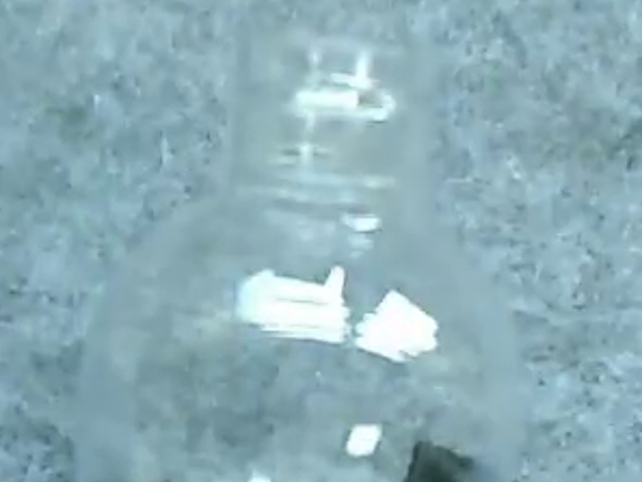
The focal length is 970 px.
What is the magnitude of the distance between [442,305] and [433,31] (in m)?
0.044

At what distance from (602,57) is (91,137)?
0.267 ft

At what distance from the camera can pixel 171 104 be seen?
0.486ft

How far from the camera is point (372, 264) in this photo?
0.146 meters

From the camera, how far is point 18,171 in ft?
0.469

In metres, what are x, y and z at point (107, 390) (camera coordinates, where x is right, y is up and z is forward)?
(-0.030, -0.021, 0.137)

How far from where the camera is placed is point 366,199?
0.148m

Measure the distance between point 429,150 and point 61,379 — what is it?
6.5 cm

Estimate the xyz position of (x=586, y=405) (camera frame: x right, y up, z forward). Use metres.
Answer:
(0.040, -0.025, 0.146)

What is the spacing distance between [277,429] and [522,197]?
0.052m

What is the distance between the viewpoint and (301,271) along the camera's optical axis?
0.473ft

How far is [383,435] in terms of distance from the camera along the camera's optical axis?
0.140m

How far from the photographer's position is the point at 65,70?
0.147 meters

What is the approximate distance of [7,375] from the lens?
13.7cm

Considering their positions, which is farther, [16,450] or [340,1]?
[340,1]

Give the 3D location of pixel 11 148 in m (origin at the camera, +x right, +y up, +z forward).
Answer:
(-0.045, 0.013, 0.144)

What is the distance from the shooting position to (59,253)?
0.141 m

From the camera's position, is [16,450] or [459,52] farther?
[459,52]

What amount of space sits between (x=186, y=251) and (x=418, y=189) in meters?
0.036
